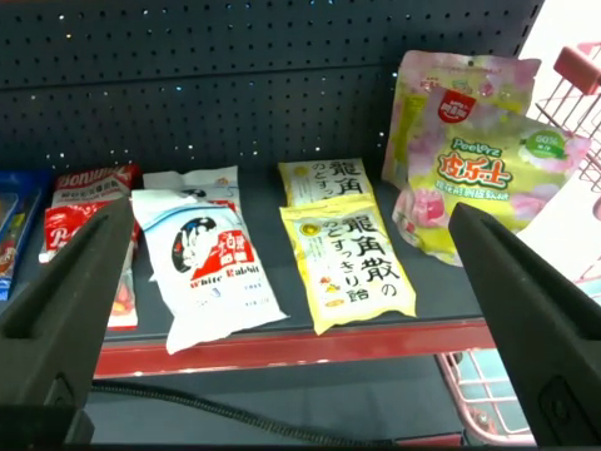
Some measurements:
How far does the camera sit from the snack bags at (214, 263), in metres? 0.449 m
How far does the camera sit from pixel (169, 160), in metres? 0.592 m
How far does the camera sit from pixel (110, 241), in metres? 0.105 m
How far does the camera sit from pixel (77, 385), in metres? 0.084 m
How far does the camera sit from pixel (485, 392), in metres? 0.805 m
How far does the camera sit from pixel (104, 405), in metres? 0.694 m
